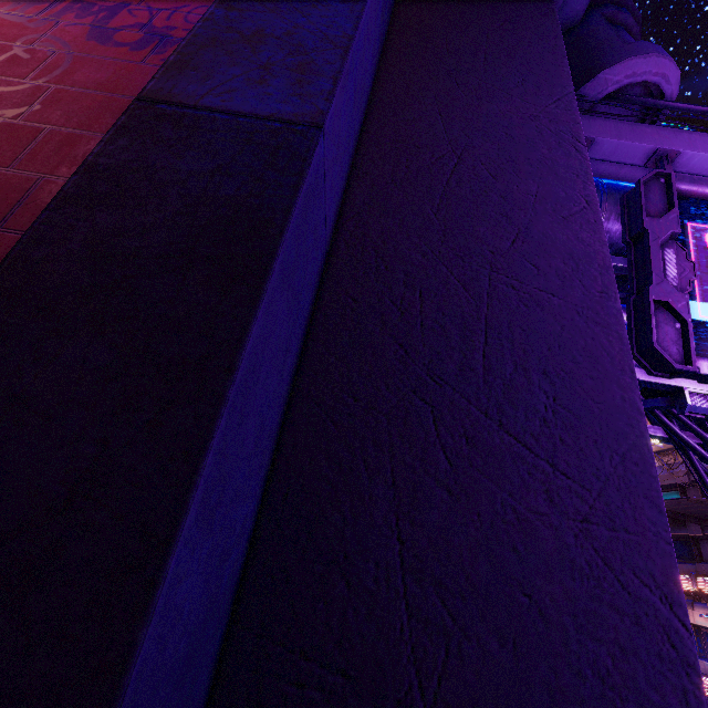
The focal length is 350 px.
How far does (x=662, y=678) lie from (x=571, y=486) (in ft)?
3.47

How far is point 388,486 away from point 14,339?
2.13 metres

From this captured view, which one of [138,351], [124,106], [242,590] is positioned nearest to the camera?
[138,351]

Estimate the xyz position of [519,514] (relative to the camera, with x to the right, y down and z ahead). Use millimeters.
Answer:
(1108, 1078, 2371)

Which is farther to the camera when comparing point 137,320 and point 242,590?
point 242,590

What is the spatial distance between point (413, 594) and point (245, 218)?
237 centimetres

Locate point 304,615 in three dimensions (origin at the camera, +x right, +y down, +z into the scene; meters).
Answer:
(-0.29, 1.52, 2.06)

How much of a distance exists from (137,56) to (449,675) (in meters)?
5.14

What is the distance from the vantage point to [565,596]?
7.13 ft

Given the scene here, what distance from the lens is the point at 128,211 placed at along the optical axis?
72.4 inches

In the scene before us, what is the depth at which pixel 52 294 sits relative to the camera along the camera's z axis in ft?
5.21

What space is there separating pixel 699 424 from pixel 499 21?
715cm

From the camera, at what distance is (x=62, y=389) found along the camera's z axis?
1.39 meters

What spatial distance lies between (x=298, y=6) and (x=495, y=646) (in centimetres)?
491

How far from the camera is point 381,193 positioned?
374cm

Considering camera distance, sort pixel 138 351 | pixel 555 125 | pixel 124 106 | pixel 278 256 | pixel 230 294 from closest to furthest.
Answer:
pixel 138 351 → pixel 230 294 → pixel 278 256 → pixel 124 106 → pixel 555 125

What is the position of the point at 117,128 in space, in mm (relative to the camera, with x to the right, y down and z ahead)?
(-1428, -1361, 2141)

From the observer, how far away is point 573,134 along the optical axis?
4402mm

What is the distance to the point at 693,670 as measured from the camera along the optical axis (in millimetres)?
2039

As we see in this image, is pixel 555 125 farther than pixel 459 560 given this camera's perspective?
Yes

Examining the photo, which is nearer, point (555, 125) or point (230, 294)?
point (230, 294)

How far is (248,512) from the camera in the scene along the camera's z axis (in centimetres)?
204

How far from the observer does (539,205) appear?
149 inches
